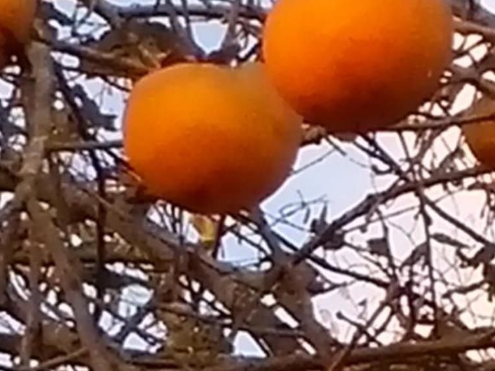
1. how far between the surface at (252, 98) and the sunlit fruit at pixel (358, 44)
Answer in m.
0.054
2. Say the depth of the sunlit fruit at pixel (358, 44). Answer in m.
1.136
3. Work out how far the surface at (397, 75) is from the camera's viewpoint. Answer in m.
1.142
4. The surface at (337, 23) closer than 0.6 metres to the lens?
No
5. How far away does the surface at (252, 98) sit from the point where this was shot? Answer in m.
1.167
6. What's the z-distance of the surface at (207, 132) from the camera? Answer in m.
1.156
